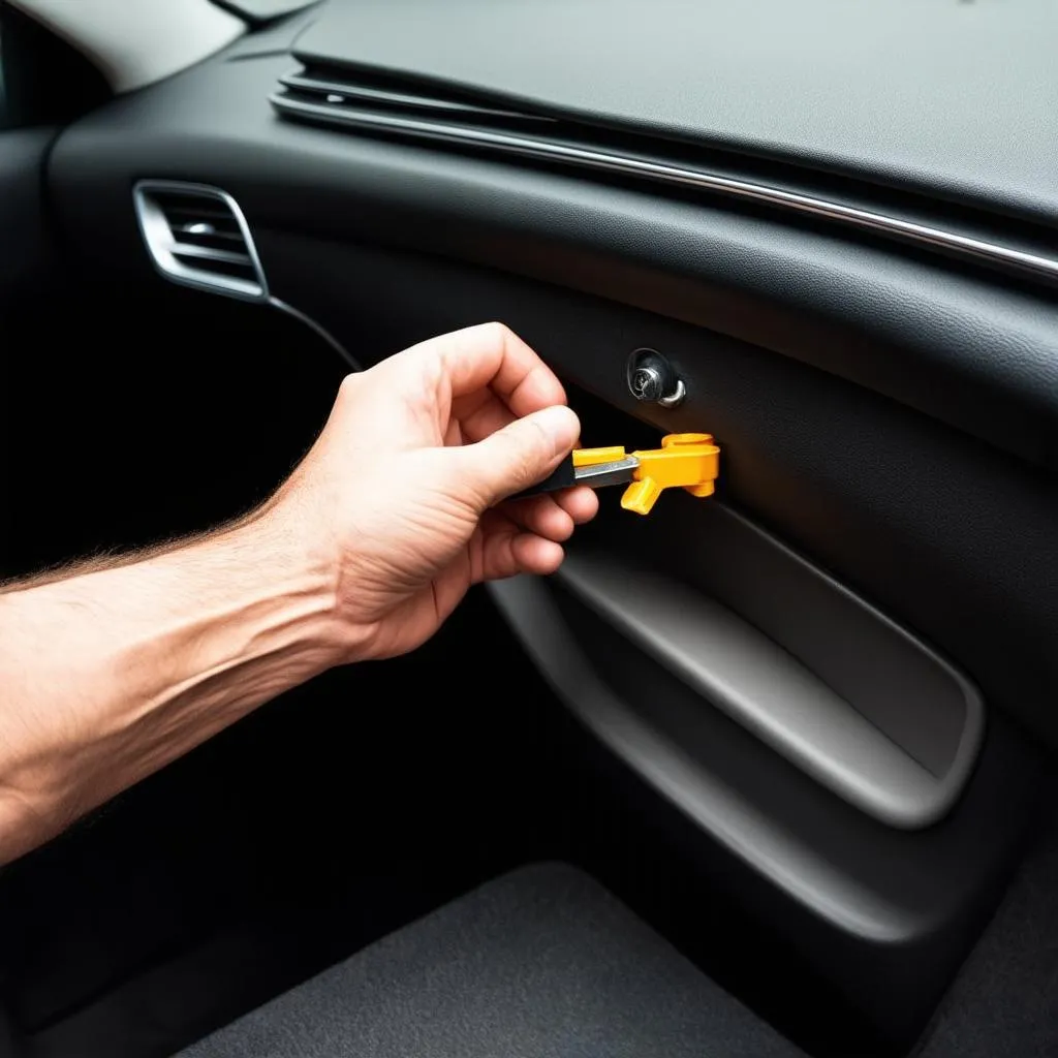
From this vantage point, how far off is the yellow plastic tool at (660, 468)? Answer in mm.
635 millimetres
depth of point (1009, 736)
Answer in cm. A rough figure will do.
62 centimetres
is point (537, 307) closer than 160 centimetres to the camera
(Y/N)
Y
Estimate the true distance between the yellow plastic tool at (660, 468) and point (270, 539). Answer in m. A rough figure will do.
0.14 metres
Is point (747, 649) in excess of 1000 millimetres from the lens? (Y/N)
N
